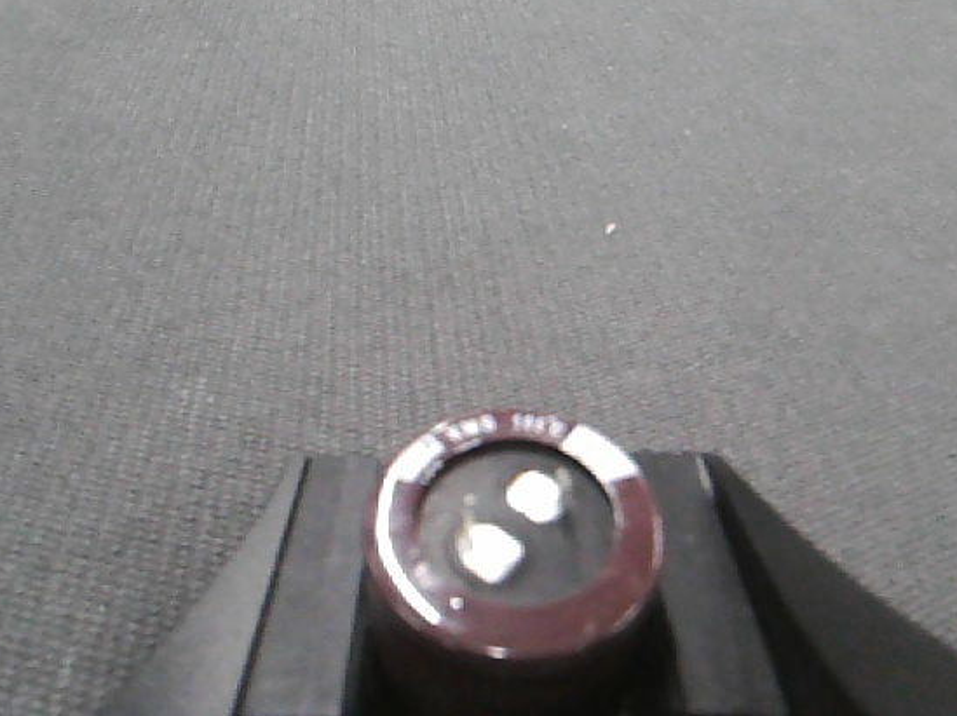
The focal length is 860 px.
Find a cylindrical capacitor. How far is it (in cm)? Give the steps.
Location: (515, 521)
Edge pixels: (368, 569), (658, 569)
Apparent span = 658 − 368 = 290 px
Real span ≈ 2.7 cm
Distance = focal length × real span ÷ apparent span = 860 × 2.7 ÷ 290 = 8.0 cm
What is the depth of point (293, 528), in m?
0.090
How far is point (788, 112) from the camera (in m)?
0.273
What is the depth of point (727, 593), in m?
0.085
